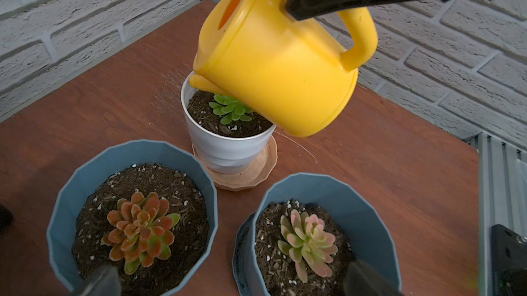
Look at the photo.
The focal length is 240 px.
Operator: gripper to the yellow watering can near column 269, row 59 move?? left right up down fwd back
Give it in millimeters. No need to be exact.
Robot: right by 27 mm / up by 52 mm / forward by 127 mm
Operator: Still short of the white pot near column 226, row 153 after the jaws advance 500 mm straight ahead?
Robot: no
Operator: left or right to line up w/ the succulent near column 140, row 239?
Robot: left
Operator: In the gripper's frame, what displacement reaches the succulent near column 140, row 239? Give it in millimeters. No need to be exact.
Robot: left by 85 mm / down by 90 mm / forward by 94 mm
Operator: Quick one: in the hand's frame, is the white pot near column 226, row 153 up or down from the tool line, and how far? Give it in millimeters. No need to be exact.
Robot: down by 72 mm
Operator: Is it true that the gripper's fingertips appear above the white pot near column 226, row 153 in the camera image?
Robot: no
